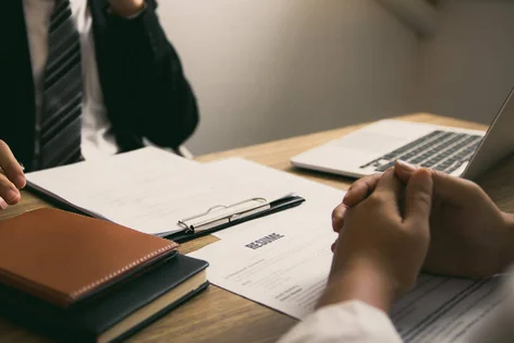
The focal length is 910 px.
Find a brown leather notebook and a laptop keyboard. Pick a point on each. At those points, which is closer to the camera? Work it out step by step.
Brown leather notebook: at (54, 254), depth: about 76.6 cm
Laptop keyboard: at (431, 151), depth: about 114.6 cm
Comparison: 76.6 < 114.6
Closer to the camera: brown leather notebook
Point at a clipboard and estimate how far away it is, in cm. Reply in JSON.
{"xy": [195, 221], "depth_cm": 89.5}
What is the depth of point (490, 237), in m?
0.79
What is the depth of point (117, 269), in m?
0.74
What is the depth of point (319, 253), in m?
0.85
